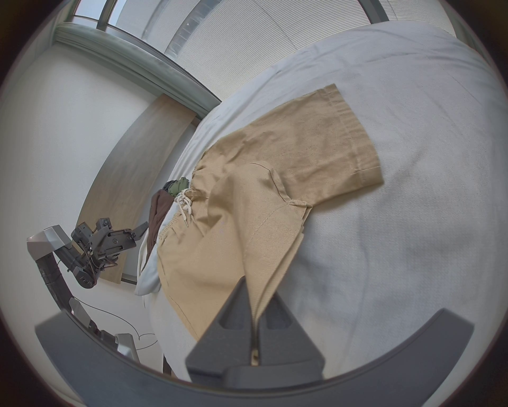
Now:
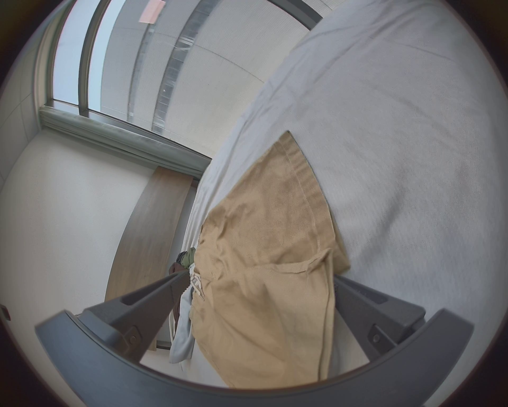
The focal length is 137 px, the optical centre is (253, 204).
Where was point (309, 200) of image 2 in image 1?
[351, 133]
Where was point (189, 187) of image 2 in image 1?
[188, 124]
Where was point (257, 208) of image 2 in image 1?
[287, 136]
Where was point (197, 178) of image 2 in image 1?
[200, 116]
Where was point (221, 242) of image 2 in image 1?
[230, 166]
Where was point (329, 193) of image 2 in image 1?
[369, 133]
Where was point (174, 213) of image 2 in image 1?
[167, 146]
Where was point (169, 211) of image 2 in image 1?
[163, 141]
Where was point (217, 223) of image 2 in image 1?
[224, 151]
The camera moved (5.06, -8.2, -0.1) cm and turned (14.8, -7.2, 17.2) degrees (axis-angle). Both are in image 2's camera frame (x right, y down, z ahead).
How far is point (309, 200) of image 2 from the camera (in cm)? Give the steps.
In image 1: (351, 133)
Lens distortion: too large to triangulate
Depth by eye ~ 14.3 cm
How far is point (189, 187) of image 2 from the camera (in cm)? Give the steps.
In image 1: (188, 124)
Lens distortion: too large to triangulate
Depth by eye ~ 127.1 cm
